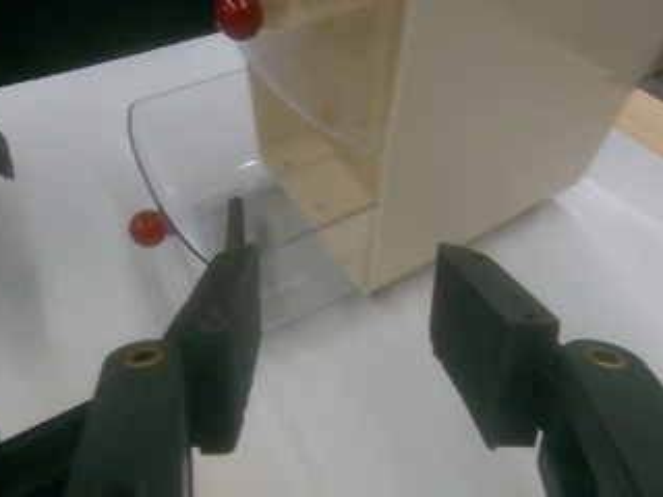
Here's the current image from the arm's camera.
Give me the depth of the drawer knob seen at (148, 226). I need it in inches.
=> 7.9
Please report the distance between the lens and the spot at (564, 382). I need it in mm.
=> 67
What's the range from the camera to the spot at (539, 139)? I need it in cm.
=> 21.2
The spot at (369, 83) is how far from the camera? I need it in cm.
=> 14.3
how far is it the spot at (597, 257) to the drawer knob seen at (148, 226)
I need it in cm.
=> 24.6
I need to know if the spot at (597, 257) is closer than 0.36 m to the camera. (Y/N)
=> Y
